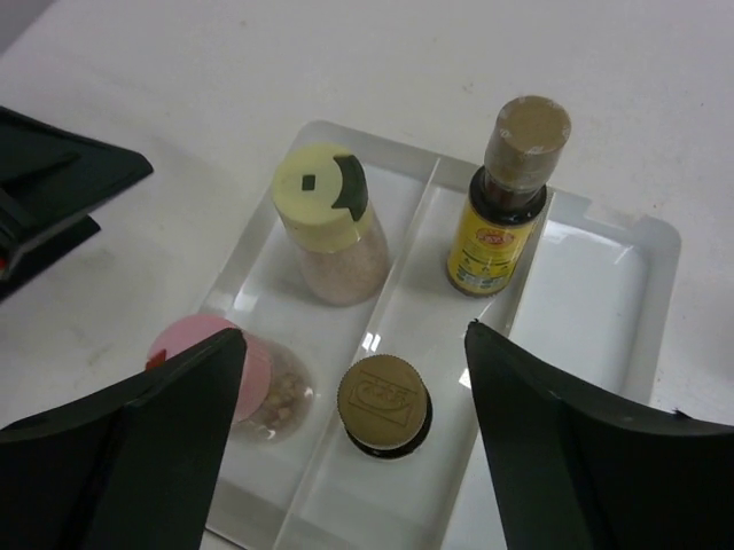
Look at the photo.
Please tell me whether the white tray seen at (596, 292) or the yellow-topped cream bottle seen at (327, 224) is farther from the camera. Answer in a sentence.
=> The white tray is the farther one.
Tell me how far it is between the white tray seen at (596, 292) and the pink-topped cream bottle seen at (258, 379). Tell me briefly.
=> Roughly 22.7 centimetres in a straight line.
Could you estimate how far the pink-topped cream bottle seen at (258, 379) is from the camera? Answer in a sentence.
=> Its depth is about 20.9 centimetres.
